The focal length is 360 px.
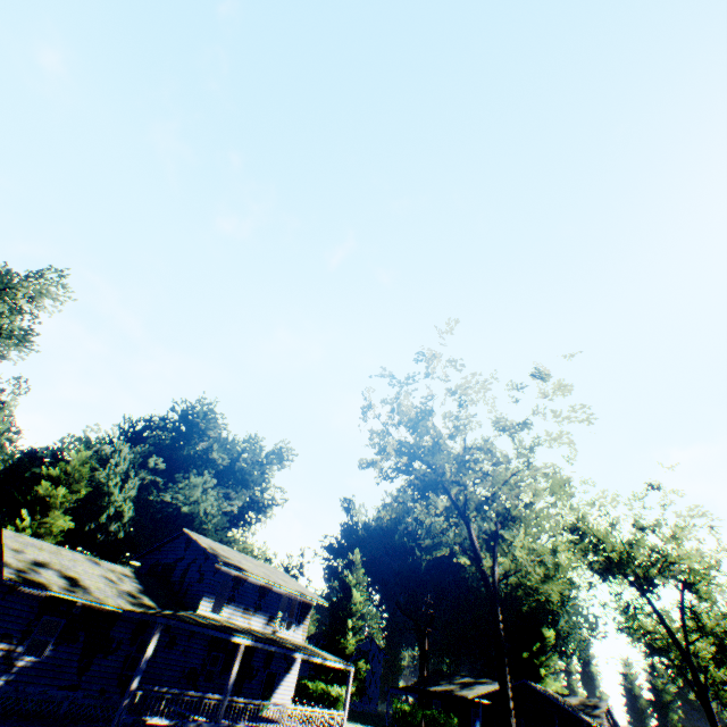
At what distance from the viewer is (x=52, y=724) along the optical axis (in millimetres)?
16328

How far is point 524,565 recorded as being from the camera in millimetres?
23203

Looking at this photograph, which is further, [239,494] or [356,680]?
[356,680]

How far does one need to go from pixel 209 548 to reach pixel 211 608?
3.68 meters

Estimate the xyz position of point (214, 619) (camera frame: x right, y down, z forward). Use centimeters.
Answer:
(-898, 1539, 2184)

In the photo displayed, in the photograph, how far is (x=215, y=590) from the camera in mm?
23906

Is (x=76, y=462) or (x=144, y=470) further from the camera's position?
(x=144, y=470)

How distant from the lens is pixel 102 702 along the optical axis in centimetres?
1808

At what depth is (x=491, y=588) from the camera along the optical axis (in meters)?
21.6

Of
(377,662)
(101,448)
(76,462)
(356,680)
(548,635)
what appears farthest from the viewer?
(377,662)

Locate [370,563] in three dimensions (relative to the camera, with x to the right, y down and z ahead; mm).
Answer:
(1436, 38989, 70688)

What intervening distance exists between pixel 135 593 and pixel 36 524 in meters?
14.4

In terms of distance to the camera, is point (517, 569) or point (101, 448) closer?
point (517, 569)

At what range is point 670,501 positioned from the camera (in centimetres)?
3503

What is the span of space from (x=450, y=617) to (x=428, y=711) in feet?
108

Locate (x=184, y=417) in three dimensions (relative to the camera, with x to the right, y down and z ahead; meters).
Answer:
(-23.79, 7.18, 48.34)

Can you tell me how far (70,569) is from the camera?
780 inches

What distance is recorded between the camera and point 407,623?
76.4 m

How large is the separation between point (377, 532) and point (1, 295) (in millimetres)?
69408

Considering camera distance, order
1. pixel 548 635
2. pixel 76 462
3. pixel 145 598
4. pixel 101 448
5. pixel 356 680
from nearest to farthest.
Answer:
1. pixel 145 598
2. pixel 76 462
3. pixel 101 448
4. pixel 356 680
5. pixel 548 635

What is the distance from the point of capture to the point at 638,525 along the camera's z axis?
3875cm

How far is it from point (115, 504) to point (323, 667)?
33121 mm

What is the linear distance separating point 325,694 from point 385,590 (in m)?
23.6
